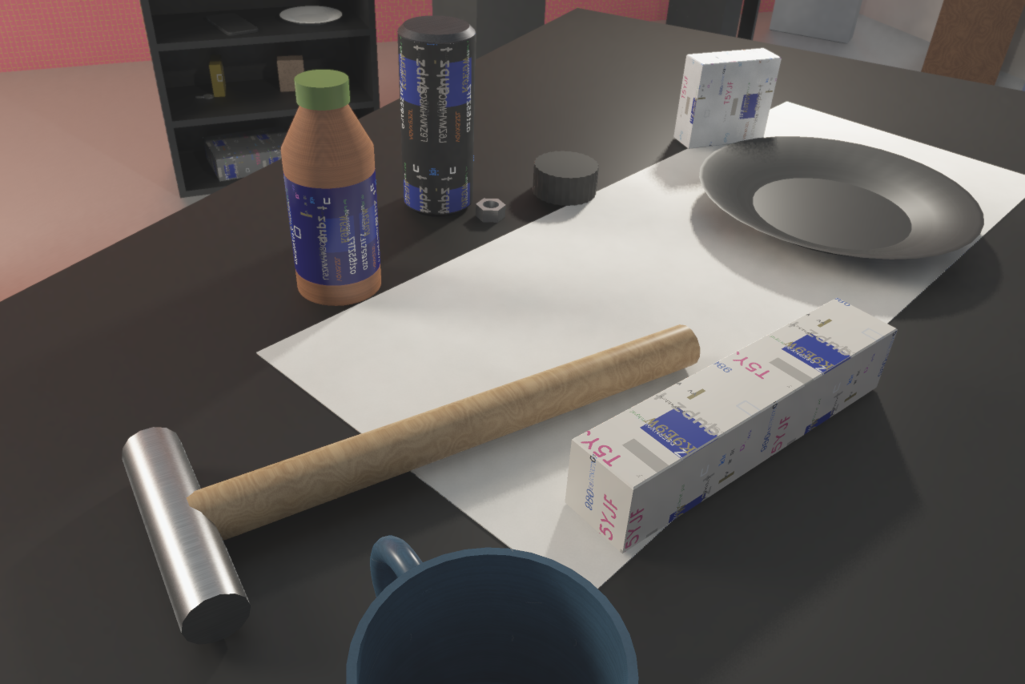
Query: what depth is the hammer @ (348, 468) at
Result: It's 39.8 centimetres away.
Query: Is the spot at (379, 238) in front of the spot at (445, 549), as seen from the camera? Answer yes or no.
Result: No
Query: How far does the mug @ (485, 622) lie from the point of view of this shot?
Result: I'd estimate 31.1 centimetres.
Query: What's the distance from my viewpoint to the box @ (722, 421)?
Result: 40.4 centimetres or so.
Query: how far away is the nut @ (490, 210) from the camera in this shot
Result: The nut @ (490, 210) sits about 63.8 centimetres away.
Query: Of the spot at (176, 505) and the spot at (218, 369), which has the smaller depth?
Result: The spot at (176, 505) is closer.
